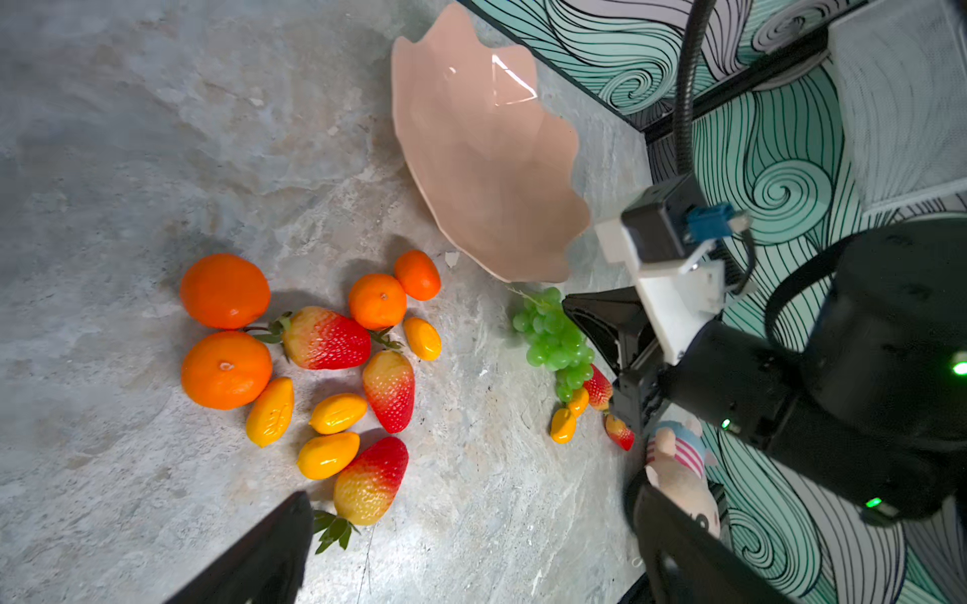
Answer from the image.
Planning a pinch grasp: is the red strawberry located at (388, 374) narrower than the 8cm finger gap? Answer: Yes.
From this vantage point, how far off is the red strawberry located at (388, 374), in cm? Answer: 24.8cm.
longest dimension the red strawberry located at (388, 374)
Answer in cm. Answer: 6.0cm.
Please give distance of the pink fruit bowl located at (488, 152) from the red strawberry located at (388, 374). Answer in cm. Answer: 27.5cm.
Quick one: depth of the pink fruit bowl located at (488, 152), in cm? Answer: 39.8cm.
